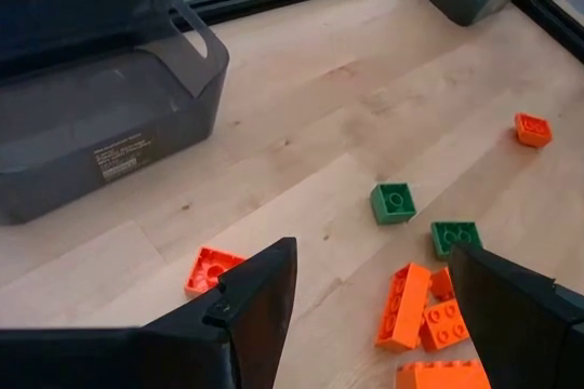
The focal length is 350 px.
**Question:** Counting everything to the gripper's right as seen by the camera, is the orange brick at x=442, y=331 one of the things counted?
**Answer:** yes

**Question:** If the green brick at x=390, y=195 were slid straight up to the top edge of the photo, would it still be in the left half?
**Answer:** no

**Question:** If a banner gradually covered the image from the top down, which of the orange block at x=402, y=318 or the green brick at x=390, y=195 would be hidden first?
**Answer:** the green brick

